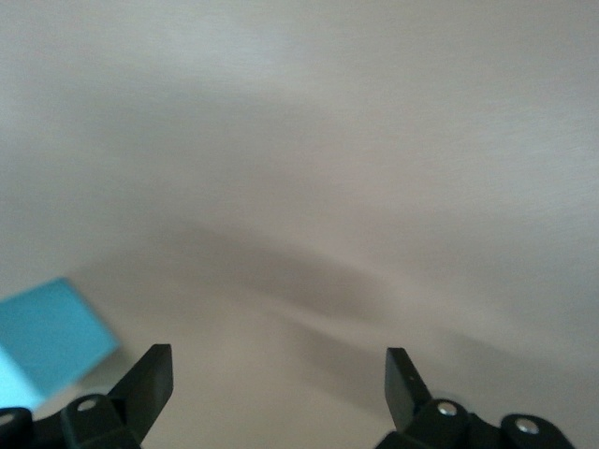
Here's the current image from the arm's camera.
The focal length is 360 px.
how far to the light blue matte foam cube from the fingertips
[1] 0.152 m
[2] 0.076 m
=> [1] 0.152 m
